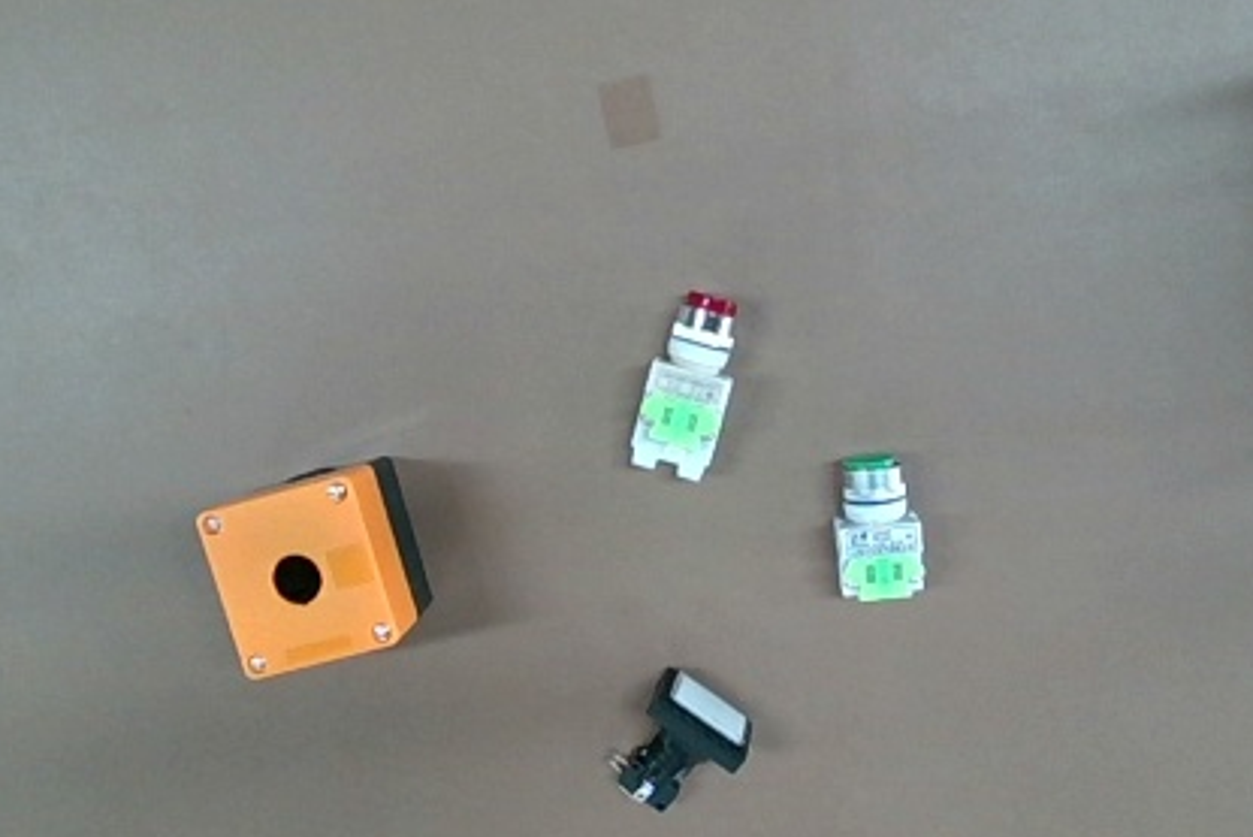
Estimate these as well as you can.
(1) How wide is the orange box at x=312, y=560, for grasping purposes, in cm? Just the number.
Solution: 8.5
